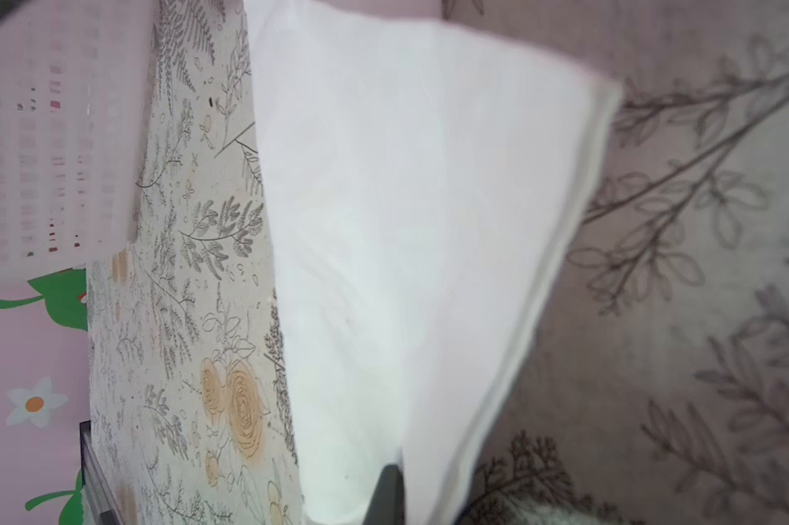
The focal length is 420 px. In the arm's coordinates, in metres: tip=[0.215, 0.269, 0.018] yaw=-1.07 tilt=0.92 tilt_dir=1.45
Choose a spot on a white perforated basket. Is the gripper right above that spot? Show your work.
White perforated basket: pixel (22, 133)
Spot straight below the gripper: (431, 478)
Gap right in the image ≈ -0.247 m
Gap up in the image ≈ 0.116 m
Image right, in the arm's axes = (cos(yaw), sin(yaw)) = (cos(-1.07), sin(-1.07)) = (0.480, -0.877)
Image up, in the arm's axes = (-sin(yaw), cos(yaw)) = (0.877, 0.480)
Move = gap right * image right + gap up * image up = -0.247 * (0.480, -0.877) + 0.116 * (0.877, 0.480) = (-0.017, 0.272) m
Target = tip + move = (0.215, 0.269) + (-0.017, 0.272) = (0.198, 0.541) m
Distance to move = sqrt((-0.017)^2 + 0.272^2) = 0.273 m
Lined up (within 0.02 m)? 0.273 >= 0.02, so no
